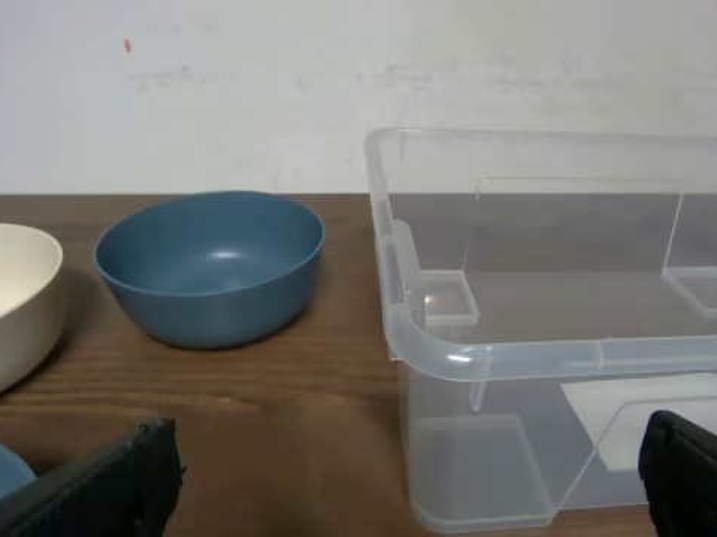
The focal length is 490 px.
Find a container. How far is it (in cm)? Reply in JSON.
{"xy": [628, 275], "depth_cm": 46.4}
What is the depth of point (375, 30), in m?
0.51
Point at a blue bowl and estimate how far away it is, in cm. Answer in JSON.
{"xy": [206, 261], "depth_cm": 43.0}
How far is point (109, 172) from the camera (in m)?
0.56
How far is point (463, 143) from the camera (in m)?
0.38
